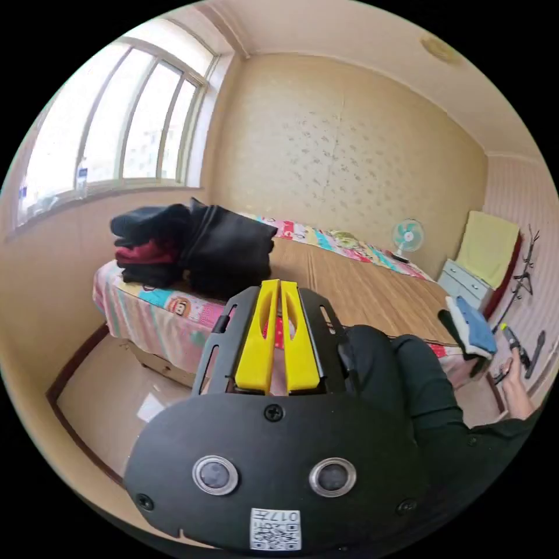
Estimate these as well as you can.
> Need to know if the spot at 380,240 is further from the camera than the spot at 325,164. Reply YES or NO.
YES
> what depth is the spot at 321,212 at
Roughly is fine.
6 feet
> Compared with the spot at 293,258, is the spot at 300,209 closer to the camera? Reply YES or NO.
NO
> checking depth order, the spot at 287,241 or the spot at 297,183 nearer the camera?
the spot at 287,241
